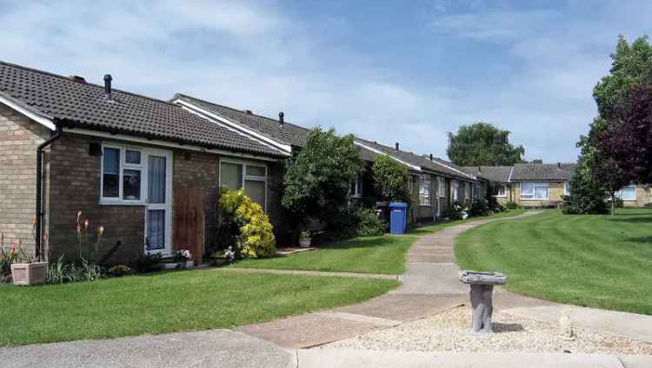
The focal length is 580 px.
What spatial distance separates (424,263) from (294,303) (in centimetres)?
610

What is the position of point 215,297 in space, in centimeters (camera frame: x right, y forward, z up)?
(-179, 937, -184)

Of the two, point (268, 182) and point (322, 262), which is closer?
point (322, 262)

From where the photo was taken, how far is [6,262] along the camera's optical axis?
1134 centimetres

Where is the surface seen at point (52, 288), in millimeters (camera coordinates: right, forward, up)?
(-4840, 10242, -1847)

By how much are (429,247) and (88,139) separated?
10370 millimetres

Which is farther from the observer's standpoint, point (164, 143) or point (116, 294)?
point (164, 143)

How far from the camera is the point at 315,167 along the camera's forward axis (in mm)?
17391

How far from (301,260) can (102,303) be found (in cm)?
645

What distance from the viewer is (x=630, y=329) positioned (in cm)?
726

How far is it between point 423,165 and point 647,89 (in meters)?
16.2

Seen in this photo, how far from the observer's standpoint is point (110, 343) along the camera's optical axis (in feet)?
21.3

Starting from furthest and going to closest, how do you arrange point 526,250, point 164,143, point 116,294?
point 526,250
point 164,143
point 116,294

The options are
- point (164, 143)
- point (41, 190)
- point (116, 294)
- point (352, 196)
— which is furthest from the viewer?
point (352, 196)

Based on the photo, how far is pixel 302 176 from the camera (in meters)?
17.4

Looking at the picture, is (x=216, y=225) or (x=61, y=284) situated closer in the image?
(x=61, y=284)

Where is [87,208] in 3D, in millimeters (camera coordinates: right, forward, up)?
(-4991, 12102, -509)

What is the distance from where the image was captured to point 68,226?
11.7 m

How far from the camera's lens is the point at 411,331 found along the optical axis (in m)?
7.22

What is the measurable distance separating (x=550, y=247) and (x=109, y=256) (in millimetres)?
12488

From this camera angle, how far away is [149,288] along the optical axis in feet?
33.9

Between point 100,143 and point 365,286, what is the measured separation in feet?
21.1

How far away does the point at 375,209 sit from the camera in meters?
23.4
